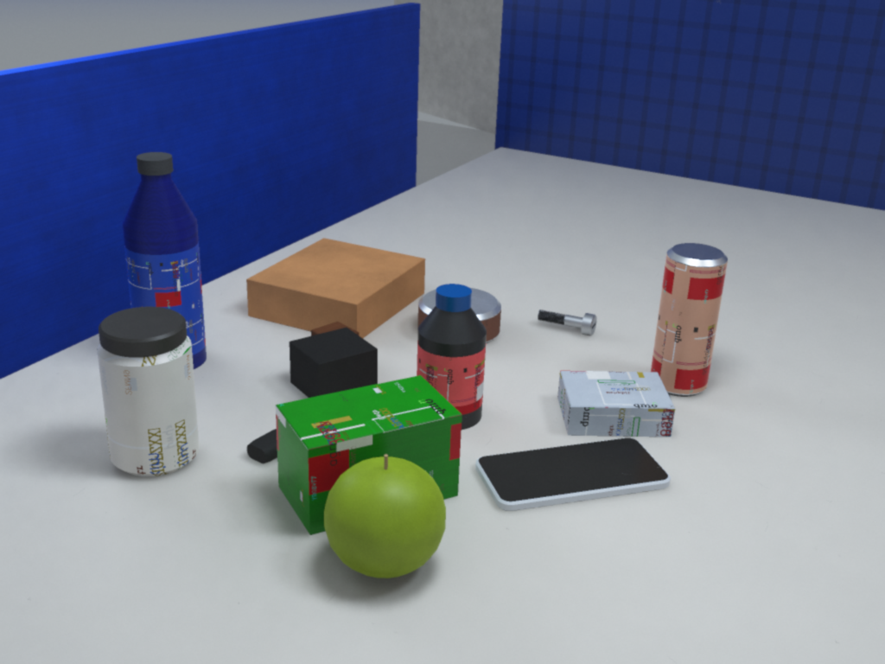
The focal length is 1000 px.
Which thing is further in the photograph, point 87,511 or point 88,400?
point 88,400

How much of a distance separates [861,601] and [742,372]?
33.8 cm

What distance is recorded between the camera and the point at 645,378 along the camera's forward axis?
2.911ft

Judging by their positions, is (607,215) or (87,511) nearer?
(87,511)

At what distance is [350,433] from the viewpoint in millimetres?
697

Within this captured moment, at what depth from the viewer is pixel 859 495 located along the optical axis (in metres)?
0.779

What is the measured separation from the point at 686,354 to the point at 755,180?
29.70 inches

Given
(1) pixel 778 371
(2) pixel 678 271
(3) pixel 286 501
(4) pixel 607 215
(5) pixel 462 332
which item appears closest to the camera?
(3) pixel 286 501

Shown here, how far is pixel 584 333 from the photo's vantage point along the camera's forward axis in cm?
102.9

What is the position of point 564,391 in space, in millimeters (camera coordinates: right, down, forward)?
(106, 52, 867)

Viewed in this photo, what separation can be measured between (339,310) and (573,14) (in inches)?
33.06

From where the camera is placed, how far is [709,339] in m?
0.897

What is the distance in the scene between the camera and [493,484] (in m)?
0.761

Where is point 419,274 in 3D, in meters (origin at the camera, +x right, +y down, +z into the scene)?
(-0.025, -0.063, 1.100)

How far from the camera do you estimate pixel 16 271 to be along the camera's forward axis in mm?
1116

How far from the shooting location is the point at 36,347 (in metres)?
1.166

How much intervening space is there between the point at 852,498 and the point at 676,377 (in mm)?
192

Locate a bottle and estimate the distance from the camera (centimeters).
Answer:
[164, 249], 87.5 centimeters

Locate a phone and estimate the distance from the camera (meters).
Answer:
[570,474], 0.778 meters
